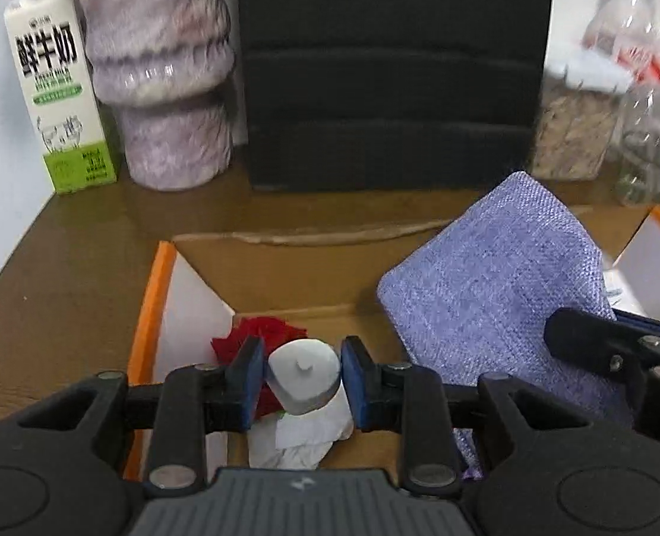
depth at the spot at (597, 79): 323 millimetres.
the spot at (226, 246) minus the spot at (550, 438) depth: 170 millimetres.
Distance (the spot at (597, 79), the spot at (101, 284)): 456 millimetres.
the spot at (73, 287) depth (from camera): 302 millimetres.
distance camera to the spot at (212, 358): 229 millimetres.
